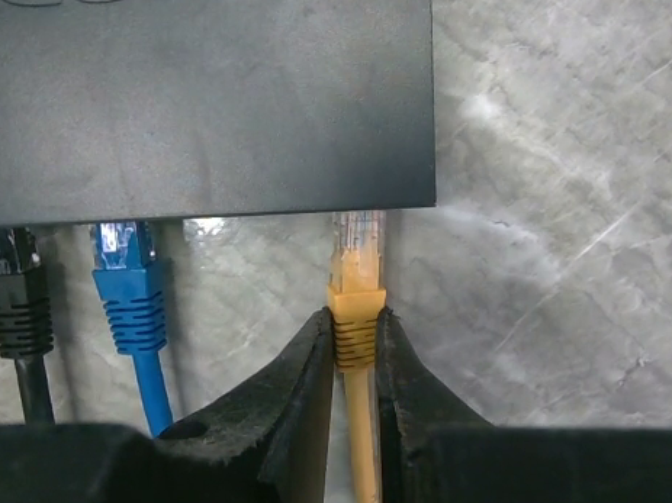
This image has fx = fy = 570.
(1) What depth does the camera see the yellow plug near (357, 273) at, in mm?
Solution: 141 mm.
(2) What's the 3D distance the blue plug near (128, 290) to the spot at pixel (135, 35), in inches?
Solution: It's about 2.3 in.
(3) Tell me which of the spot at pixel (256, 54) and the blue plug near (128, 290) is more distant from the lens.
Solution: The blue plug near (128, 290) is more distant.
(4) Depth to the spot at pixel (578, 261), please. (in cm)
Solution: Estimated at 14.5 cm.
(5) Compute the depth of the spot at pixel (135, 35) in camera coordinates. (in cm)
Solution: Its depth is about 11.7 cm.
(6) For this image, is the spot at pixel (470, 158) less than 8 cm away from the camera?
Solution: Nope
